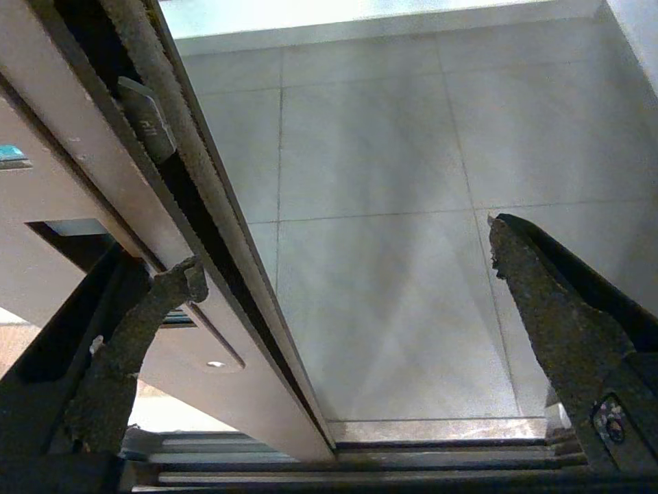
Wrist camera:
Work out how far the point at column 641, row 245 is from the camera's viewpoint.
Roughly 126 centimeters
Is the point at column 247, row 59 farther from the camera than the point at column 133, row 236?
Yes
Compute the depth of the point at column 547, row 106 in camera coordinates.
Roughly 148 centimeters
depth of the point at column 412, row 307
Roughly 123 centimeters
Determine the distance from the point at column 641, row 245 to the point at column 133, row 236.
Roughly 143 centimeters
Guess how far the point at column 354, row 204 is from the lens.
Roughly 138 centimeters
